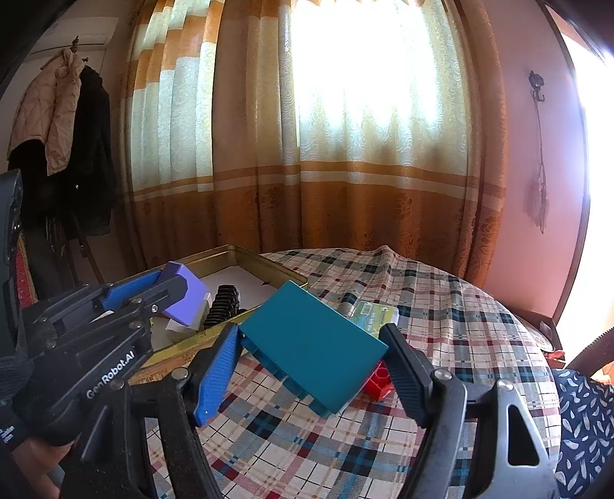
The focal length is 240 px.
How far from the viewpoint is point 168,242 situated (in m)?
1.123

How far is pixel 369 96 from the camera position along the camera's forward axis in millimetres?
549

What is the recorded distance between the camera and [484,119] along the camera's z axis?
404 mm

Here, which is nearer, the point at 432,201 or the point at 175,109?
the point at 432,201

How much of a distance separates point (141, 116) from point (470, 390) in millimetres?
1653

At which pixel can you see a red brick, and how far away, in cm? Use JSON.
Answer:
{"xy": [378, 382], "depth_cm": 17.6}

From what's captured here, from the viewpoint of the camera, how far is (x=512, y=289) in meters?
0.632

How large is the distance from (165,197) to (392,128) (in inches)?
42.32

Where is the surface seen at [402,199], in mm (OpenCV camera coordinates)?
(258, -180, 605)

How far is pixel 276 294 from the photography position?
0.398 ft

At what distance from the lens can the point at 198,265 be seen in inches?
14.44

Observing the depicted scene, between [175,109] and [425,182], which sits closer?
[425,182]

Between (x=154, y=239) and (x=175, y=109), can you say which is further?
(x=154, y=239)

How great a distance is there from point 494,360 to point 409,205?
50.7cm

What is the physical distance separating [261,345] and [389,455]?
0.443ft

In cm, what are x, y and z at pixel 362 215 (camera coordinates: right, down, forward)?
(15.7, -14.7, 68.2)

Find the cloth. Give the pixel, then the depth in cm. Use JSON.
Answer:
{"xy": [441, 307], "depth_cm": 29.7}

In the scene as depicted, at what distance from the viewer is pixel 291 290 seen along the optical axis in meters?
0.122

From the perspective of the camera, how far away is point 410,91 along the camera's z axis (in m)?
0.485

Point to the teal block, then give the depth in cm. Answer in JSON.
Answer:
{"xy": [311, 346], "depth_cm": 10.1}
